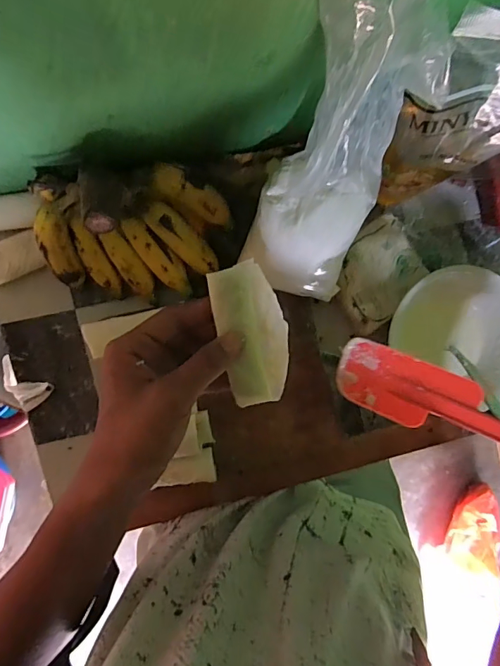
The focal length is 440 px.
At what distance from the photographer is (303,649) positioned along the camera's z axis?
0.927ft

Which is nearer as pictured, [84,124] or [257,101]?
[84,124]

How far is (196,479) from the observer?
0.456 metres

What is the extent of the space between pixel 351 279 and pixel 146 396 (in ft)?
0.897

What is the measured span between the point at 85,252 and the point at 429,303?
1.180 feet

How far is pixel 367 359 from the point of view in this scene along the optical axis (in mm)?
320

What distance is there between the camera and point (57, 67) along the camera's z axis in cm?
23.9

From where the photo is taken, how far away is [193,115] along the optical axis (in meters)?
0.347

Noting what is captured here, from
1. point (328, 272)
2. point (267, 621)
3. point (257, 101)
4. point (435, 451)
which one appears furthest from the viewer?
point (435, 451)

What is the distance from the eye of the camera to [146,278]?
1.461 feet

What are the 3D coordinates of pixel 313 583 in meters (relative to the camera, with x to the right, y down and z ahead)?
(0.052, 0.204, 0.355)

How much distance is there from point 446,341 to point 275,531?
280 millimetres

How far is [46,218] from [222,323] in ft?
0.685

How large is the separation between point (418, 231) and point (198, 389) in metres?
0.328

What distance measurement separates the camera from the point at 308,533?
454mm

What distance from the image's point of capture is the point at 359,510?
0.553 m

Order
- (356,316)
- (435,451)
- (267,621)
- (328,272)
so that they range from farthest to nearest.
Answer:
1. (435,451)
2. (356,316)
3. (328,272)
4. (267,621)

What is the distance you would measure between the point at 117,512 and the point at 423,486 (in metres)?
1.397

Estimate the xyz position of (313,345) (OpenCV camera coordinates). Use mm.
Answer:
(68, 13, 473)

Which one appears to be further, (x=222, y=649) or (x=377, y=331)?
(x=377, y=331)

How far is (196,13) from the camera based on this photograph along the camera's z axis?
0.719 feet

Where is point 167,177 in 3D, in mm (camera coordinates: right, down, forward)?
(-76, -143, 400)

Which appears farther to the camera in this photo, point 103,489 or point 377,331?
point 377,331
